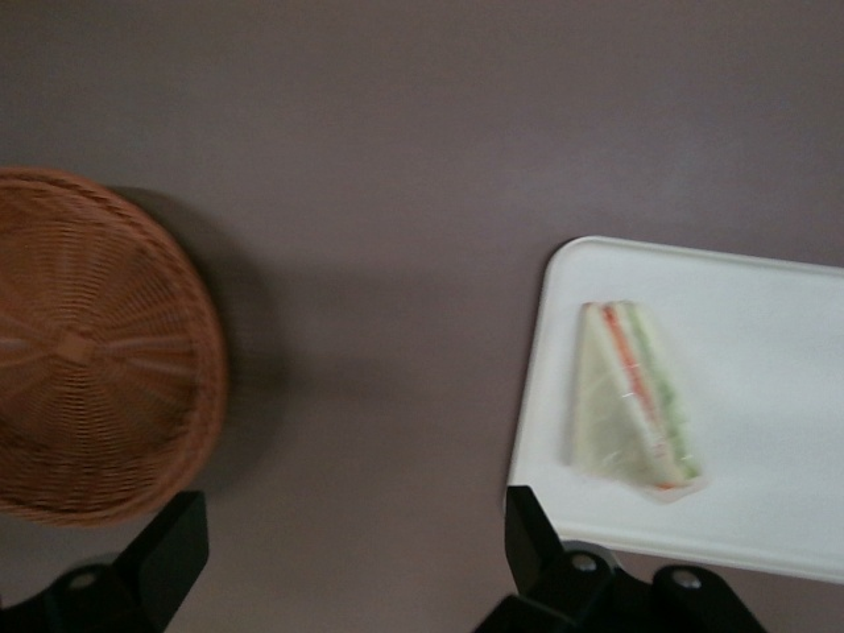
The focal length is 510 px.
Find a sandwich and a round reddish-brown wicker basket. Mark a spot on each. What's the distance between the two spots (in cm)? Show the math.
Sandwich: pixel (632, 396), depth ≈ 42.8 cm
Round reddish-brown wicker basket: pixel (87, 350), depth ≈ 43.8 cm
Gap in the image plane ≈ 46.6 cm
Depth gap = 43.8 − 42.8 = 1.0 cm
Straight-line distance = √(gap in the image plane² + depth gap²) = √(46.6² + 1.0²) = 46.6 cm
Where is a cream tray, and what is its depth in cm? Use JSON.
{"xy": [778, 396], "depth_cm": 42.0}
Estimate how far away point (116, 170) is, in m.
0.420
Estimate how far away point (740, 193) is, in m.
0.393
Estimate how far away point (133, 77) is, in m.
0.406
